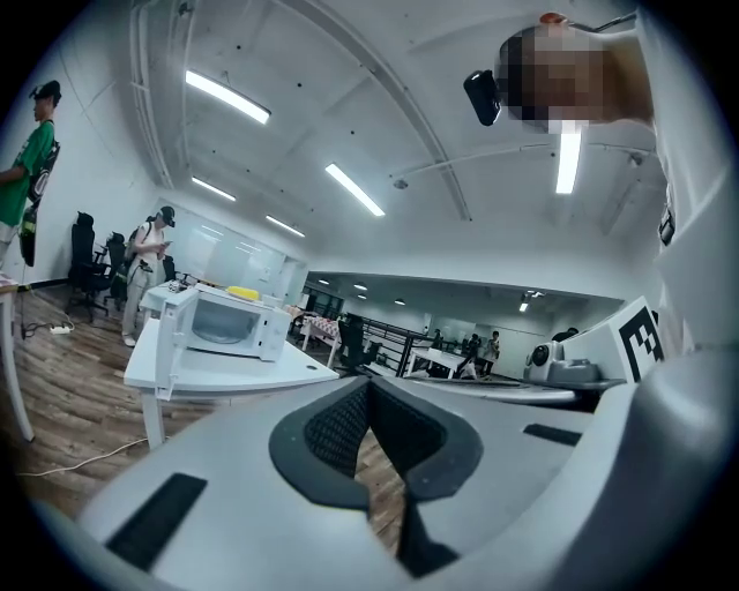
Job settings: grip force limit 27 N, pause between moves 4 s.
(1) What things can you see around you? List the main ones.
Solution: Microwave, tables, office chairs, people, ceiling lights, gripper jaws
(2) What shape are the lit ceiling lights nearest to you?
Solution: They are long, straight bars.
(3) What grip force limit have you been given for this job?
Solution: 27 N
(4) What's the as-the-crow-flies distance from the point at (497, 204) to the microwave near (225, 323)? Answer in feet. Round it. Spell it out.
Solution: thirteen feet
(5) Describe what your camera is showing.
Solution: A fisheye view over a gripper shows a large bright room with a white microwave on a table, office chairs, and several people, some wearing caps or head-mounted gear.
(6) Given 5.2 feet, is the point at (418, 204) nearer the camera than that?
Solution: no
